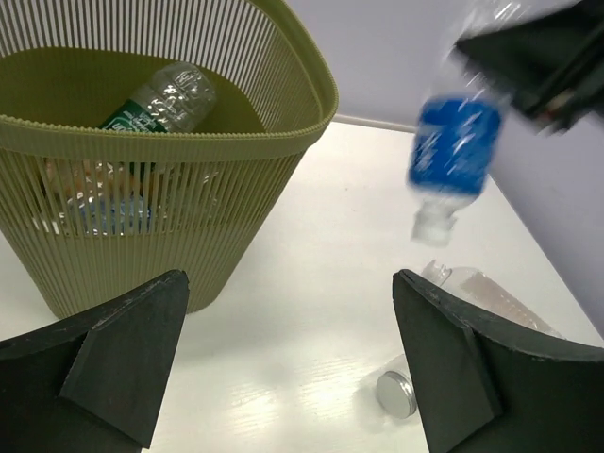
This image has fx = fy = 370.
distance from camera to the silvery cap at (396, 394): 42.6 centimeters
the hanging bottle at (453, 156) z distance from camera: 25.5 centimeters
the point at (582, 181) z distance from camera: 78.9 centimeters
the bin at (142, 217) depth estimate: 24.2 centimeters
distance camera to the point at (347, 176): 69.9 centimeters
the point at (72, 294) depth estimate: 31.1 centimeters
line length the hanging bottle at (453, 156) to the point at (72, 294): 32.4 centimeters
